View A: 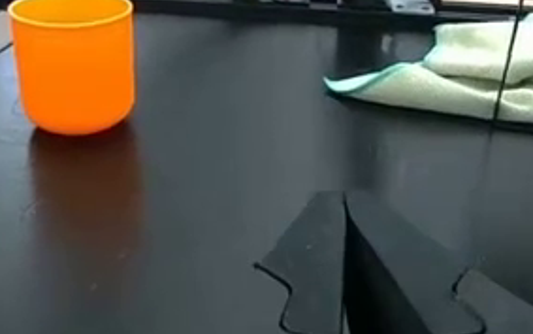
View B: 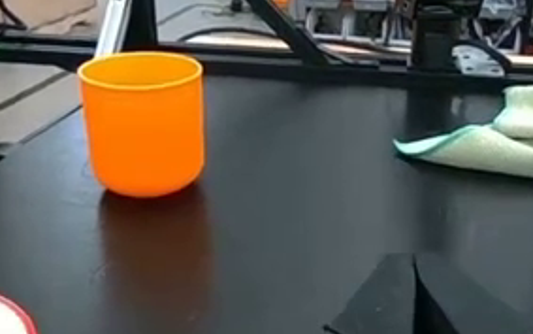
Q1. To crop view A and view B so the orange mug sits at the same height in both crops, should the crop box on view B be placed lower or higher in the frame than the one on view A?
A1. Lower.

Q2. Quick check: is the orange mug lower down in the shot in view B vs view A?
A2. Yes.

